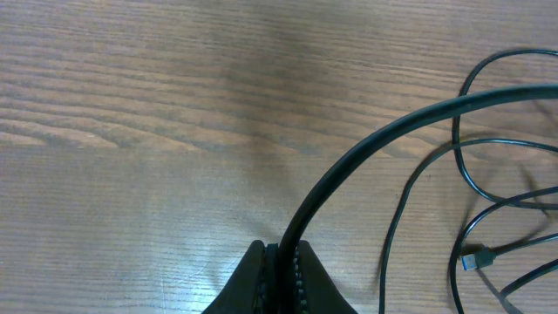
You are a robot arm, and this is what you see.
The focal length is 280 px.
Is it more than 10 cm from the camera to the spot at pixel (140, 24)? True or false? True
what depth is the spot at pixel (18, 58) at I'd estimate 25.2 cm.
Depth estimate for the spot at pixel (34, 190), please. Around 23.8 cm.
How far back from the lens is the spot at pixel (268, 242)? Depth: 24.9 cm.
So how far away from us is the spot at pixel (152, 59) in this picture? 26.2 cm.
